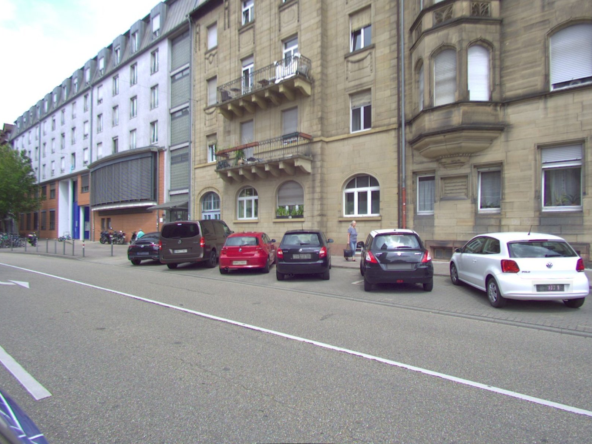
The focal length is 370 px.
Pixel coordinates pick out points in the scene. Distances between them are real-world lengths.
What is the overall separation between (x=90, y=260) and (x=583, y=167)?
72.3 ft

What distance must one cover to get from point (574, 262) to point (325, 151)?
1202 cm

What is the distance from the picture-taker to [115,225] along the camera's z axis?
3335cm

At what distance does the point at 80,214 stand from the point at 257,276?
1435 inches

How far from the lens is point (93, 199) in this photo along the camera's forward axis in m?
35.0

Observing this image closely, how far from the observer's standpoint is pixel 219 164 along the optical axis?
2102cm

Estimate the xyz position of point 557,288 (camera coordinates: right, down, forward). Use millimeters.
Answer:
(4917, 1223, 6924)

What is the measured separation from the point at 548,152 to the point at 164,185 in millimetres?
23927

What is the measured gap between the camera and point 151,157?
1114 inches

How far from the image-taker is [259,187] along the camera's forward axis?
65.6 feet

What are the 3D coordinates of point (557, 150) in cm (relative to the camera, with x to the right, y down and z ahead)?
(835, -222, 1170)

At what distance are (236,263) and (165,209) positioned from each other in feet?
46.1

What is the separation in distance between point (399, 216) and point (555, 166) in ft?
17.9

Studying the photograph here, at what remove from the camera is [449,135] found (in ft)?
41.9

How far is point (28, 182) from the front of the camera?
4360cm

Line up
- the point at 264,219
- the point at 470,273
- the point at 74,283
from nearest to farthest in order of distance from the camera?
the point at 470,273 < the point at 74,283 < the point at 264,219

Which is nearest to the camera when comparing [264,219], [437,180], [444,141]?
[444,141]

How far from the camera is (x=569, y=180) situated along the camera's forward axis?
11925 mm

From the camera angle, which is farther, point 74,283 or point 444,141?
point 444,141

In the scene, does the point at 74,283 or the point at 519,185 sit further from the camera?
the point at 519,185

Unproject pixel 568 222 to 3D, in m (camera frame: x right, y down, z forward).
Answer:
(8.39, 0.03, 11.29)

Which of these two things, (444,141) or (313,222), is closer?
(444,141)

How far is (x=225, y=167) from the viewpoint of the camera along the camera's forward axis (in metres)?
20.5
